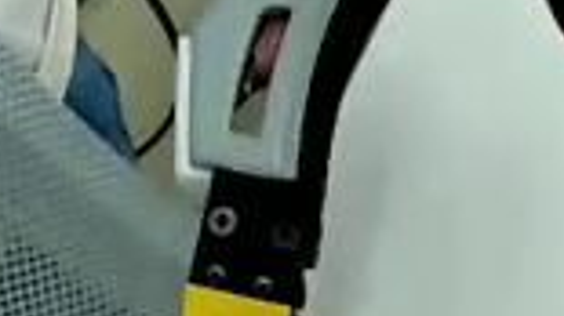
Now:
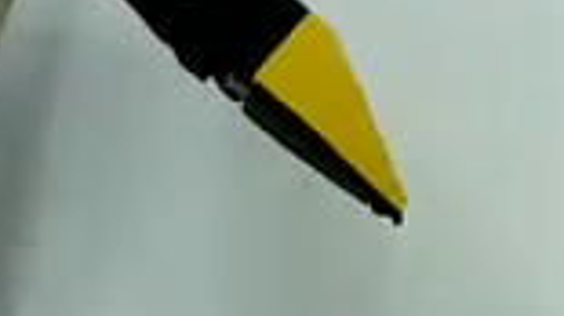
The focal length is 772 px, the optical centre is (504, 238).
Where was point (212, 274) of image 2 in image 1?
out of view
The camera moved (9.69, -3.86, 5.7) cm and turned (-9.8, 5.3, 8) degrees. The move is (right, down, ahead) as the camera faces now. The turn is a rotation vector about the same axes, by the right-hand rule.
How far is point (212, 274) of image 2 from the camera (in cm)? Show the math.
Same point in image 1: out of view, so can't triangulate
Depth by eye ≈ 23.0 cm
